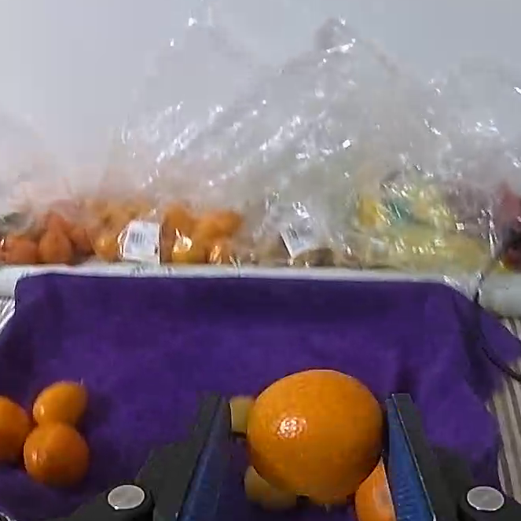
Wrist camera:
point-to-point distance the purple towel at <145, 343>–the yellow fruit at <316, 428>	27.7 centimeters
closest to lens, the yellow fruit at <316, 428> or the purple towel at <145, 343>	The yellow fruit
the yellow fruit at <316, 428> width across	3.2 centimeters
